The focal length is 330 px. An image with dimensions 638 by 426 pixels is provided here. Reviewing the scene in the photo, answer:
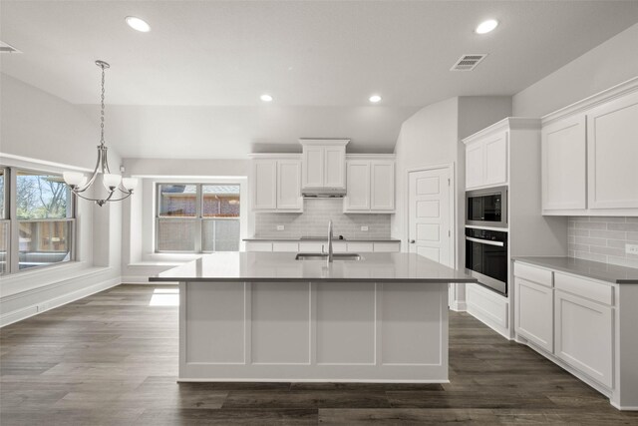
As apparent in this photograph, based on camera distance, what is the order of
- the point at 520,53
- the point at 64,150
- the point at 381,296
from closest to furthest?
the point at 381,296
the point at 520,53
the point at 64,150

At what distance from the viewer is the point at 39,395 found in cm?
238

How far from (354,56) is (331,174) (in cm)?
255

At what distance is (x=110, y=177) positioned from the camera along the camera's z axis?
312 cm

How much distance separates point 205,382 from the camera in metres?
2.54

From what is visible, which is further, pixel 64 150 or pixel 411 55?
pixel 64 150

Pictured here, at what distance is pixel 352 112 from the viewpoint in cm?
509

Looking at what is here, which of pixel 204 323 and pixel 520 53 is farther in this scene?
pixel 520 53

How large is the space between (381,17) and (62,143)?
180 inches

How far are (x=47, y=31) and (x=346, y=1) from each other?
2580 mm

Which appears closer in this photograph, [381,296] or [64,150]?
[381,296]

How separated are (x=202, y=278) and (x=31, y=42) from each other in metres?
2.88

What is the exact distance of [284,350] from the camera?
255 cm

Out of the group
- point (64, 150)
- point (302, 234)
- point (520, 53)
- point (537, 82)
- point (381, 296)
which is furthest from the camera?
point (302, 234)

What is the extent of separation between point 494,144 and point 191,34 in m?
3.22

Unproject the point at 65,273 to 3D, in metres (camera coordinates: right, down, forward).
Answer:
(-3.94, 0.95, 5.05)

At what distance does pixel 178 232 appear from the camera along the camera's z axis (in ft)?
21.6

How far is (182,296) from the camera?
8.25 feet

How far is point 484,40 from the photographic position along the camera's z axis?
9.59ft

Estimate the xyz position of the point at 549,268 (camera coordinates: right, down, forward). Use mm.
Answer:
(1991, 482, 2805)

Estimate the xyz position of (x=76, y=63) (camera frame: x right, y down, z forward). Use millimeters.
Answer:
(-2548, -1570, 3412)

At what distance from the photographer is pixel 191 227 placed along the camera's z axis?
659cm

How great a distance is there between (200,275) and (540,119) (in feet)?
11.4
